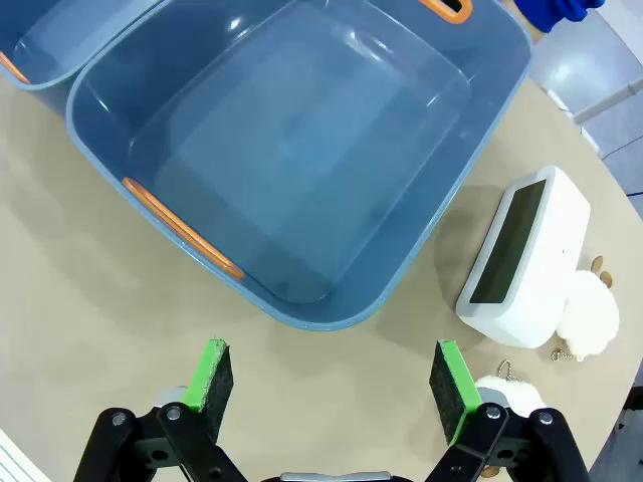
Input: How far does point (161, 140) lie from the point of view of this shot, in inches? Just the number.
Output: 9.3
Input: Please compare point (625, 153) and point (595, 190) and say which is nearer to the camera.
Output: point (595, 190)
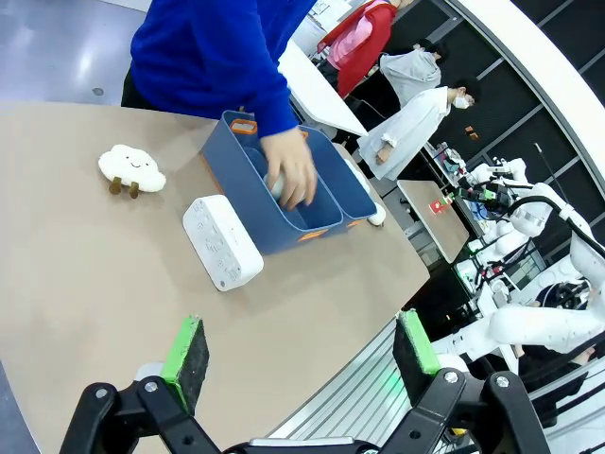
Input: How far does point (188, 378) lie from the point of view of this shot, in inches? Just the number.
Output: 4.3
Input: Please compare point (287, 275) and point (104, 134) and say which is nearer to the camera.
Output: point (104, 134)
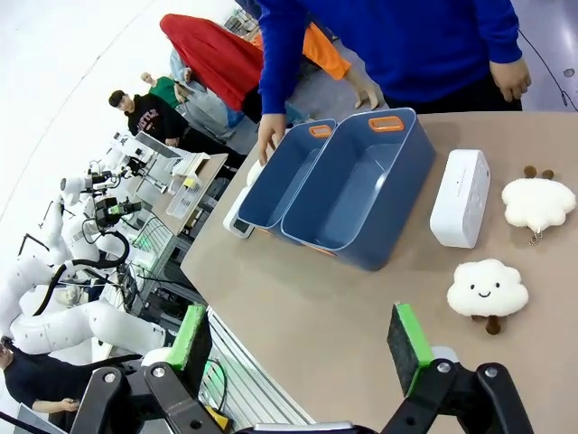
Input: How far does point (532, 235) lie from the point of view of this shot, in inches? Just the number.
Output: 13.5
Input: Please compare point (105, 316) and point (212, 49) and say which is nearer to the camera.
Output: point (105, 316)
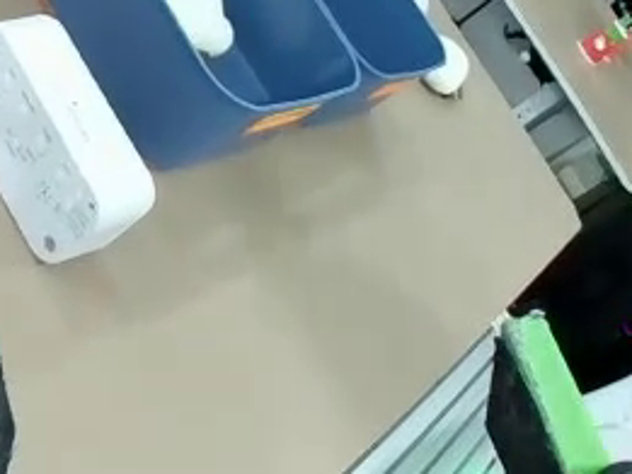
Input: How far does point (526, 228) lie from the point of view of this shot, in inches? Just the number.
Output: 41.0
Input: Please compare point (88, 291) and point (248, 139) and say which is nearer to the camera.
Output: point (88, 291)
